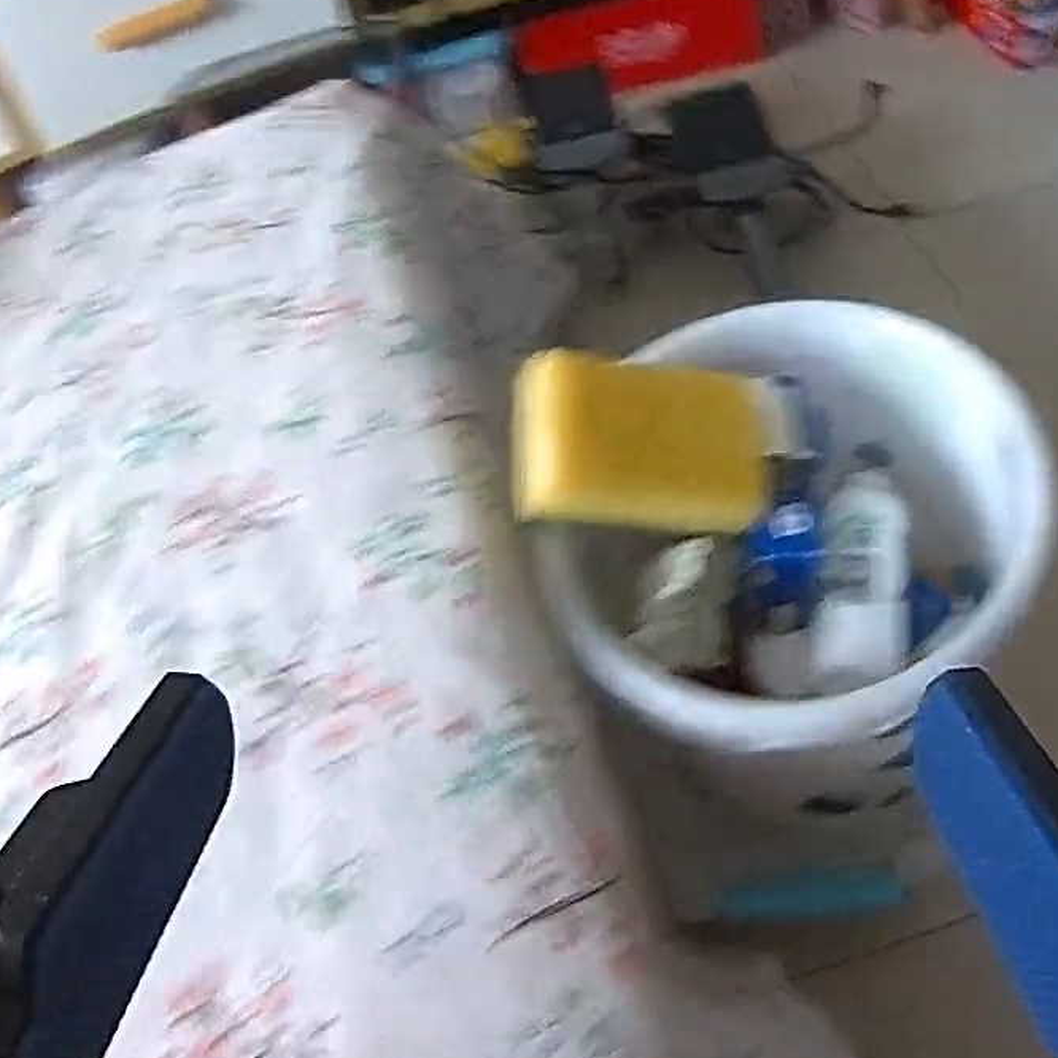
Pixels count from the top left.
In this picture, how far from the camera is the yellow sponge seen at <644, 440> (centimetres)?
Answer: 35.0 centimetres.
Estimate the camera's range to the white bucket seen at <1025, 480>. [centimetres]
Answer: 31.6 centimetres.
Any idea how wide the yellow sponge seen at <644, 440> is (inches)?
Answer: 2.4 inches.
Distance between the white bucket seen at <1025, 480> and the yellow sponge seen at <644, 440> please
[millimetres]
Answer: 137 millimetres.
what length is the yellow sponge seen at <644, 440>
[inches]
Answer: 3.8 inches.
